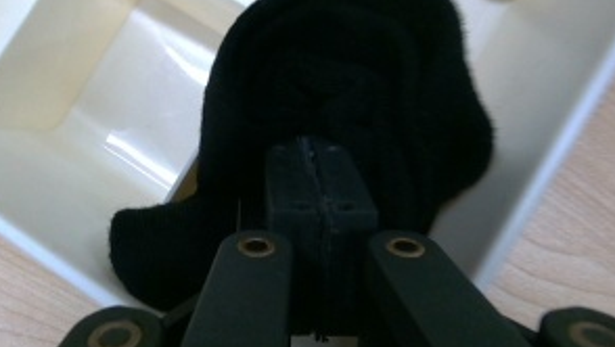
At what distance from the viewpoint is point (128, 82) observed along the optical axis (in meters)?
0.15

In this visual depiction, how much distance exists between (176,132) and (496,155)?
0.10 m

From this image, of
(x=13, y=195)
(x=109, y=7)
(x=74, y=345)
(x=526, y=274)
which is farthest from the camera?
(x=526, y=274)

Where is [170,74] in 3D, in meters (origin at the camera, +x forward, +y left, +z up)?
(0.151, 0.047, 0.034)

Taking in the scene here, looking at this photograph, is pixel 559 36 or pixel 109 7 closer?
pixel 559 36

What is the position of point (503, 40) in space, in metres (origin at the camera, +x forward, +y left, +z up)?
(0.146, -0.061, 0.042)

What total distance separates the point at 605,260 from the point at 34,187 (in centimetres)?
17.4

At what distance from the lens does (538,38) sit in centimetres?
12.1

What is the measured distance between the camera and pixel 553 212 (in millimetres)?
160

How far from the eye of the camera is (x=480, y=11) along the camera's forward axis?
0.15 m

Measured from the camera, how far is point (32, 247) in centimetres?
7.4

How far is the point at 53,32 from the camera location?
0.381 feet

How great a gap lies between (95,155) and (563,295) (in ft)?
0.54

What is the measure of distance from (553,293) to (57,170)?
161 millimetres

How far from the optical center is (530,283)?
0.525 ft

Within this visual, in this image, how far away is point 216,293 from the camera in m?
0.06

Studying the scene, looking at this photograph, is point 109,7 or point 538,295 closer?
point 109,7

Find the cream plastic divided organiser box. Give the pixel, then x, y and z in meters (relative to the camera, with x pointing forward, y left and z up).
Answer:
(30, 72), at (0.117, 0.077, 0.028)
